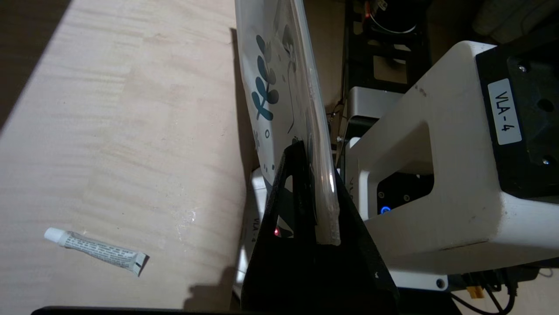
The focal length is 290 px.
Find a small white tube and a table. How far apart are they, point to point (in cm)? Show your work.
Small white tube: at (98, 251), depth ≈ 20.6 cm
Table: at (131, 131), depth ≈ 25.3 cm
Difference across the image ≈ 9.3 cm
Depth difference = 25.3 - 20.6 = 4.7 cm
Straight-line distance = √(difference across the image² + depth difference²) = √(9.3² + 4.7²) = 10.4 cm
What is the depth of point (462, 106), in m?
0.183
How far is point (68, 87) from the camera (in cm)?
25.6
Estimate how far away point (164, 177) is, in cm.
24.5
